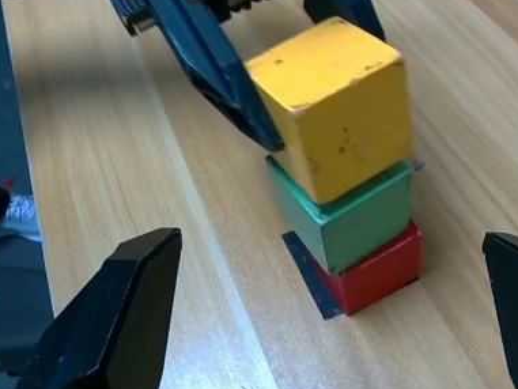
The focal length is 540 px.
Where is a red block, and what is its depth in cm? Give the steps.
Pixel: (390, 267)
Endpoints: (327, 286), (420, 254)
Size in pixels = √((420 − 327)² + (286 − 254)²) = 98 px
Actual size ≈ 4.3 cm
Distance = focal length × actual size / size in pixels = 540 × 4.3 / 98 = 23.7 cm
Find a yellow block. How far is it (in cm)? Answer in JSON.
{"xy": [332, 83], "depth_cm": 16.2}
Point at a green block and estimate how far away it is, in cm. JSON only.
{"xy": [341, 230], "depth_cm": 19.7}
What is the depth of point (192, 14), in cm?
18.3
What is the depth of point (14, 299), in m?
0.454
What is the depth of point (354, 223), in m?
0.199
